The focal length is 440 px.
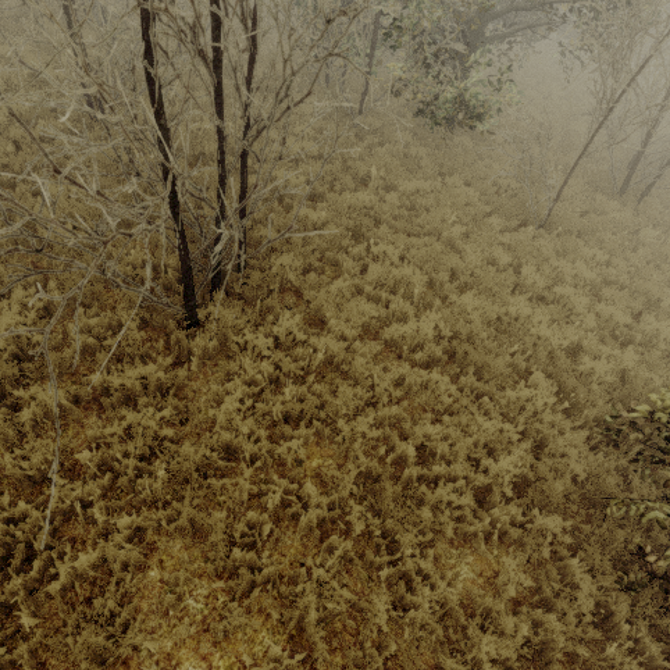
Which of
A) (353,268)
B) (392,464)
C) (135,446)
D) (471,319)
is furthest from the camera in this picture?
(353,268)

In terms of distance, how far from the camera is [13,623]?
412cm

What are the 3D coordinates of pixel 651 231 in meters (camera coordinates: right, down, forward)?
(7.82, -2.56, 10.12)

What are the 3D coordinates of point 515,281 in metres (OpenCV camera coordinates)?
(3.43, -1.03, 8.07)

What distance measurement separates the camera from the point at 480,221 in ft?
30.5

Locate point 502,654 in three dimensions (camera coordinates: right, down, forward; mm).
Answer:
(1535, 2852, 4141)

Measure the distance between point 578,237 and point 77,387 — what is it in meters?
10.5

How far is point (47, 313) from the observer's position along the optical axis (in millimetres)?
6183

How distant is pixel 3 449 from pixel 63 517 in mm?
890

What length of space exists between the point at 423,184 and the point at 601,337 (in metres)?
4.94

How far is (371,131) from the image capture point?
1148 centimetres

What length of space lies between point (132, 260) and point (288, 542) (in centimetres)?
461

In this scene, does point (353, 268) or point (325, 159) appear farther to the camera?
point (353, 268)

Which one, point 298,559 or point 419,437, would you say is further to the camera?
point 419,437

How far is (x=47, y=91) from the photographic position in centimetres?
332

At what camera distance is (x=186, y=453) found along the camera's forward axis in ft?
15.7

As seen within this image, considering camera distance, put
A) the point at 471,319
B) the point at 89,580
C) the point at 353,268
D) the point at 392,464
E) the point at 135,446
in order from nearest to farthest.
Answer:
1. the point at 89,580
2. the point at 135,446
3. the point at 392,464
4. the point at 471,319
5. the point at 353,268

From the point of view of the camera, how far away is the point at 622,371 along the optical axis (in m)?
7.02

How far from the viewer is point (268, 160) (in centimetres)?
945

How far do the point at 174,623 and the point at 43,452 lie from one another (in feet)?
6.51

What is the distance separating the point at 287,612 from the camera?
13.3ft

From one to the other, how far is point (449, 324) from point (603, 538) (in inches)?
131
